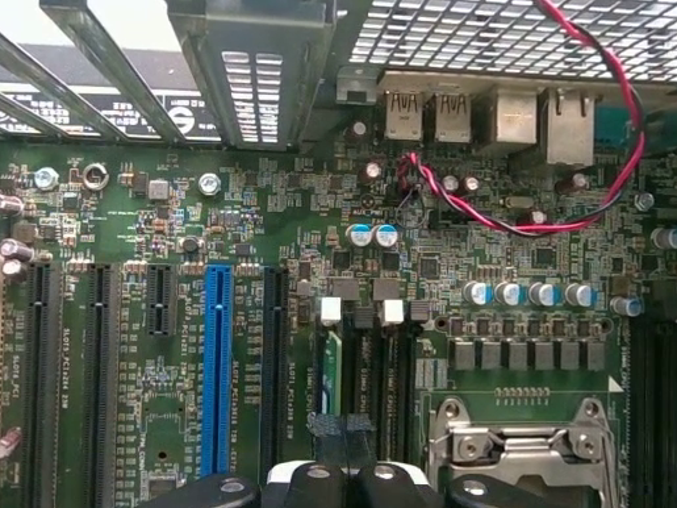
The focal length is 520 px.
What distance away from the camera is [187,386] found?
0.189 m

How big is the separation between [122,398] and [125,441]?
1.6 centimetres

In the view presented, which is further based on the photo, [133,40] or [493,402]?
[493,402]

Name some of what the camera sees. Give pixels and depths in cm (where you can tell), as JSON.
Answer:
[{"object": "red-black wire", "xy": [552, 224]}, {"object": "ram", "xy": [329, 370], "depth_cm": 18.0}, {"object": "processor socket", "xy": [513, 442], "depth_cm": 20.0}]

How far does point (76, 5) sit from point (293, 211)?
0.118 metres

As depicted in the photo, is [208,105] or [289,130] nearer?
[208,105]

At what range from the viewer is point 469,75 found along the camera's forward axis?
16.6cm

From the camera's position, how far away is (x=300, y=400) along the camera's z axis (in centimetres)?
19.4

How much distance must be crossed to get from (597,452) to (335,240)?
129mm

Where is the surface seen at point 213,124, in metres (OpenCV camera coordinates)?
(-0.039, -0.040, 0.159)

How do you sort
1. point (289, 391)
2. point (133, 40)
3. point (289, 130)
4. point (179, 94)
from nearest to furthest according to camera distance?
point (133, 40), point (179, 94), point (289, 130), point (289, 391)

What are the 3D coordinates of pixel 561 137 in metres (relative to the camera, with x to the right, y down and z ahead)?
(0.076, -0.039, 0.177)

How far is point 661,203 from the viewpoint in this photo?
21.5 centimetres

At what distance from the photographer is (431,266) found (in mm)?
201

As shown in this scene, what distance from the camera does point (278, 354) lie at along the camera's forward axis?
0.188 metres

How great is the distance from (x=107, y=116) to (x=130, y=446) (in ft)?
0.384

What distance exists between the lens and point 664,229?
0.211 m

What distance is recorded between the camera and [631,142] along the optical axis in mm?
212
